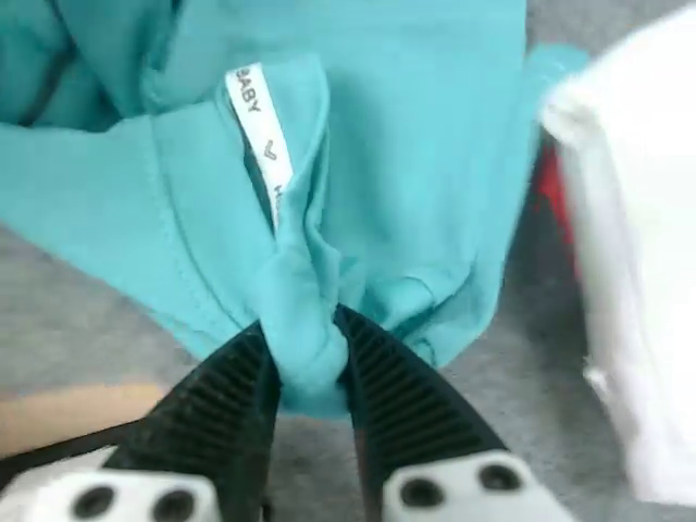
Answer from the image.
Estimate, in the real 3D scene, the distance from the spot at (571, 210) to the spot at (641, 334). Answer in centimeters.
Approximately 3.8 cm
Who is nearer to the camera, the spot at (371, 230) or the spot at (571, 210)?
The spot at (571, 210)
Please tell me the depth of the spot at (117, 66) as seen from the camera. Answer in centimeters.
Approximately 15.3 cm
